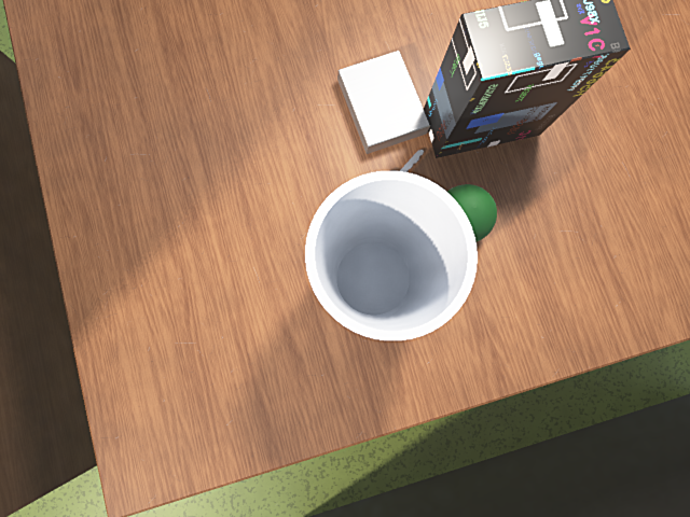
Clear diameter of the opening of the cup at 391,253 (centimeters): 8.3
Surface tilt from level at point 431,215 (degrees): 85
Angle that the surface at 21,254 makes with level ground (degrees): 90
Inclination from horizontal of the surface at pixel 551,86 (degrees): 90
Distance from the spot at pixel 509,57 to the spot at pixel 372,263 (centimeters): 17.3
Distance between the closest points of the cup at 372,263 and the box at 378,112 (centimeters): 6.9
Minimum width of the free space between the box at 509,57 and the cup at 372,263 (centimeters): 6.8
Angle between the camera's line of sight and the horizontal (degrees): 81
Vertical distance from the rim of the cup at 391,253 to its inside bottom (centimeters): 11.9
